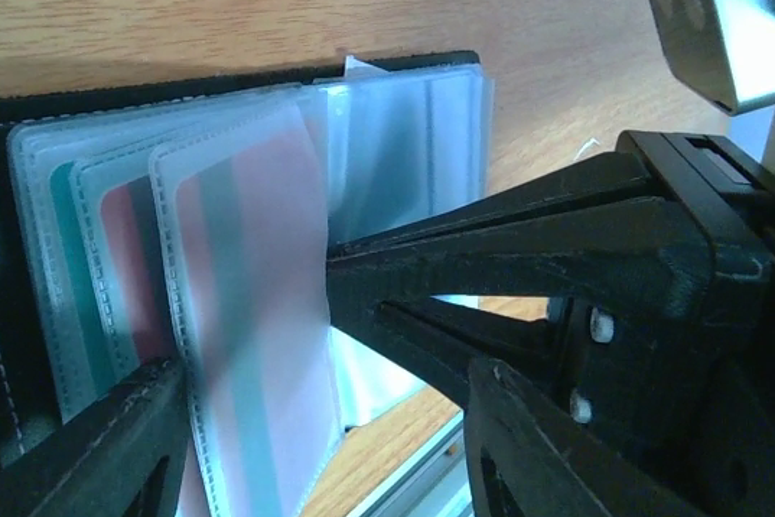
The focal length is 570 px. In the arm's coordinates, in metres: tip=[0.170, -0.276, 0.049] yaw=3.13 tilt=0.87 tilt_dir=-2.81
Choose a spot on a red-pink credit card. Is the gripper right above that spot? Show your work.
Red-pink credit card: at (264, 239)
Spot straight below the gripper: (242, 349)
Gap right in the image ≈ 0.008 m
Gap up in the image ≈ 0.020 m
Image right, in the arm's axes = (cos(yaw), sin(yaw)) = (cos(3.13), sin(3.13)) = (-1.000, 0.012)
Image up, in the arm's axes = (-sin(yaw), cos(yaw)) = (-0.012, -1.000)
Move = gap right * image right + gap up * image up = 0.008 * (-1.000, 0.012) + 0.020 * (-0.012, -1.000) = (-0.008, -0.020) m
Goal = tip + move = (0.170, -0.276) + (-0.008, -0.020) = (0.162, -0.296) m
Distance to move = sqrt((-0.008)^2 + (-0.020)^2) = 0.022 m
Lined up (within 0.02 m)? 0.022 >= 0.02, so no
